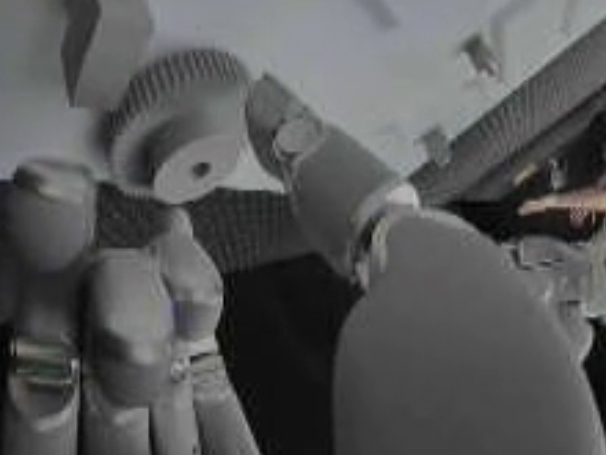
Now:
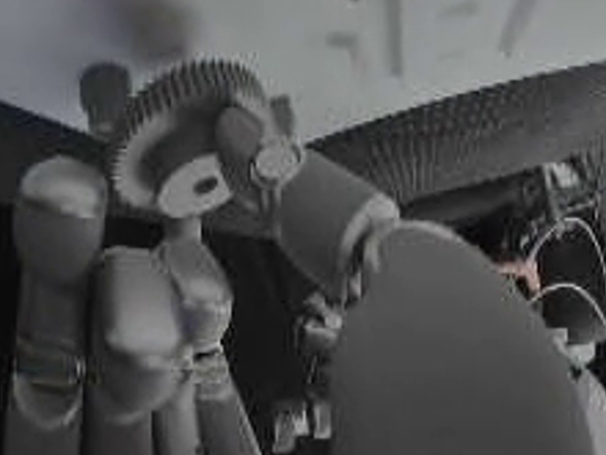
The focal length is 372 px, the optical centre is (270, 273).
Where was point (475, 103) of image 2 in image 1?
[552, 65]
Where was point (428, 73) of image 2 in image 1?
[520, 69]
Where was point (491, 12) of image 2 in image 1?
[552, 23]
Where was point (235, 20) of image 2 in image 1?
[423, 96]
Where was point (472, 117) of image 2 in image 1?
[552, 73]
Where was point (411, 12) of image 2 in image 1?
[510, 50]
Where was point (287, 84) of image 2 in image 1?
[442, 115]
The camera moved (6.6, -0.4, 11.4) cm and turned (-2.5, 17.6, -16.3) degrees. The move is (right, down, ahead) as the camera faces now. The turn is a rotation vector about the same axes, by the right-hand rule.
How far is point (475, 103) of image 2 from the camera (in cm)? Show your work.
Same point in image 1: (552, 65)
Lens distortion: too large to triangulate
Estimated depth ≈ 25.3 cm
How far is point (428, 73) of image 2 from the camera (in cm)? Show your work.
Same point in image 1: (520, 69)
Lens distortion: too large to triangulate
Estimated depth ≈ 19.2 cm
